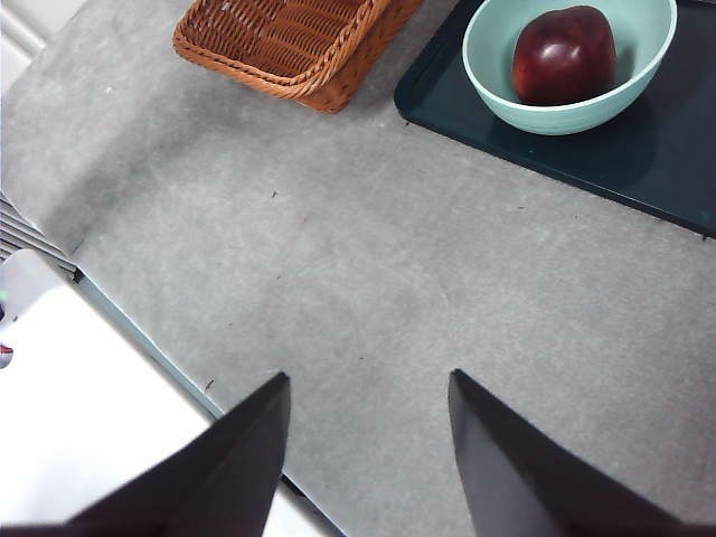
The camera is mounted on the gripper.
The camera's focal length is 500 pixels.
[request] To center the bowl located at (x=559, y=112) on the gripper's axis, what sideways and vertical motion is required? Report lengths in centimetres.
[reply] 10.7 cm right, 5.0 cm up
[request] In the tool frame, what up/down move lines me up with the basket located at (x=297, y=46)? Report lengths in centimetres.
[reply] 9.3 cm up
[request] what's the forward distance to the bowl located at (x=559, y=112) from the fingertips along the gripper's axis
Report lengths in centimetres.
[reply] ~19.1 cm
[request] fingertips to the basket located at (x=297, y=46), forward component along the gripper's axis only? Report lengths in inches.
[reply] ~16.1 in
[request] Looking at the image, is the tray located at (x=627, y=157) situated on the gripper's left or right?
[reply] right
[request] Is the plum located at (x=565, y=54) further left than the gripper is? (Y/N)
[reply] N
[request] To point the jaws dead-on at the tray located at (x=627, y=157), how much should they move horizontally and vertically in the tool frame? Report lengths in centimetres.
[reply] 16.1 cm right, 2.2 cm up
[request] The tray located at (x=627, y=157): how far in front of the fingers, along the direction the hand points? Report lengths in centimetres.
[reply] ~21.4 cm
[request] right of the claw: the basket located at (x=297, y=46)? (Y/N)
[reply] N
